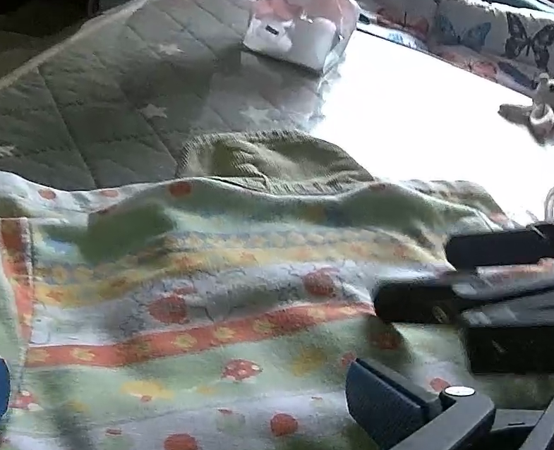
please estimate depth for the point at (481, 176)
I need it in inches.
About 16.0 in.

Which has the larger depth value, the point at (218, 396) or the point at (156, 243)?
The point at (156, 243).

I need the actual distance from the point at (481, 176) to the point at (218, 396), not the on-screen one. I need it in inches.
About 12.6 in.

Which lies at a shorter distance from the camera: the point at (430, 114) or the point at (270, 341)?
The point at (270, 341).

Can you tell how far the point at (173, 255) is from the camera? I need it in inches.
About 8.3 in.

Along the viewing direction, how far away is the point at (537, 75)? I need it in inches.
About 63.9 in.

